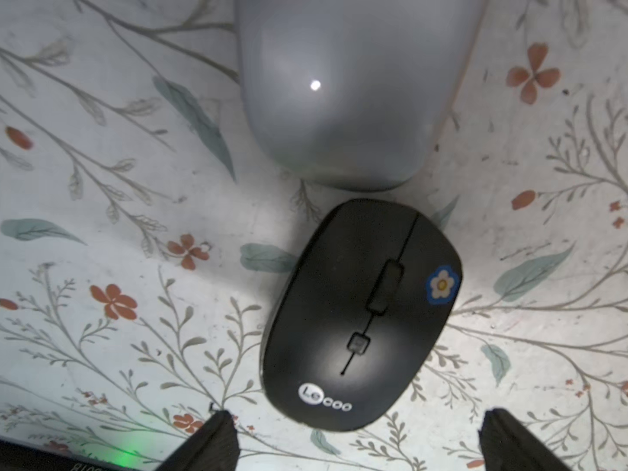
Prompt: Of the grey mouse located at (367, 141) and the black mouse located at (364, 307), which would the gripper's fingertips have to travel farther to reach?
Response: grey mouse

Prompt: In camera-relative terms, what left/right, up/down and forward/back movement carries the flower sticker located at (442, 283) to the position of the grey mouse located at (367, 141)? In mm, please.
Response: left by 25, up by 38 and back by 17

